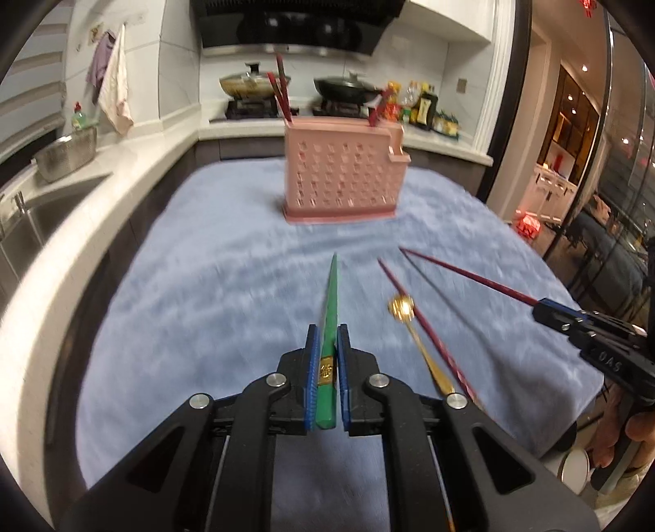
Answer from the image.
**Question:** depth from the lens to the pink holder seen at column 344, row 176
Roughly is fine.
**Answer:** 33cm

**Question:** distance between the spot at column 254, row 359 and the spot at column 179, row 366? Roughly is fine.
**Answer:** 7cm

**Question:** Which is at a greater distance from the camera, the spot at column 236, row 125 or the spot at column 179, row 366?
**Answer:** the spot at column 236, row 125

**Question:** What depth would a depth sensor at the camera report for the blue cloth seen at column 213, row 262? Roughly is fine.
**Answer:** 28cm

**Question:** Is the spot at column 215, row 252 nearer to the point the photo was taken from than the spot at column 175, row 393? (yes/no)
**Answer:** no

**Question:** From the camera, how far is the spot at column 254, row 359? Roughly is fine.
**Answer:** 19cm

